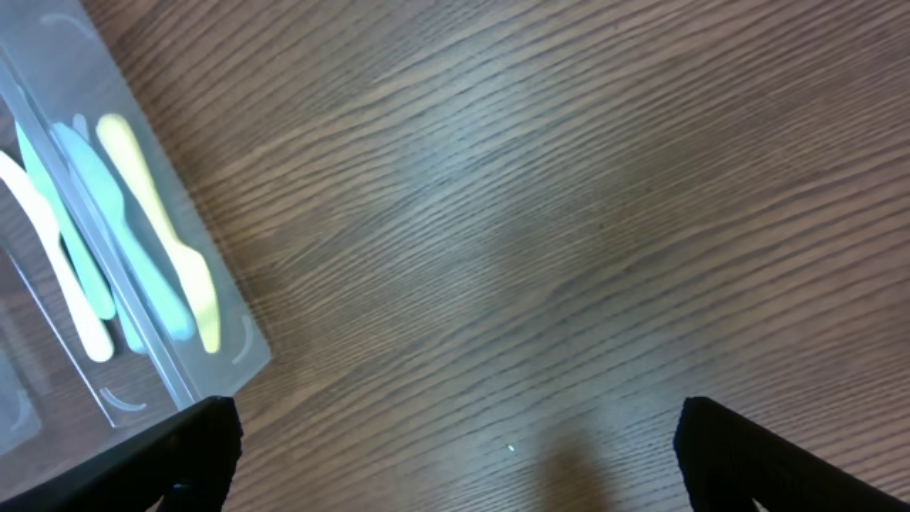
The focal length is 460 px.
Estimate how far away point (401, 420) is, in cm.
32.4
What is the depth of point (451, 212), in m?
0.293
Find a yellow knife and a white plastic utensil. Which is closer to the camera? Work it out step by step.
Yellow knife: pixel (115, 132), depth ≈ 30.6 cm
White plastic utensil: pixel (90, 327), depth ≈ 34.2 cm
Compare the depths: 30.6 < 34.2
Closer: yellow knife
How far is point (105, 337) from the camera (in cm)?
34.3
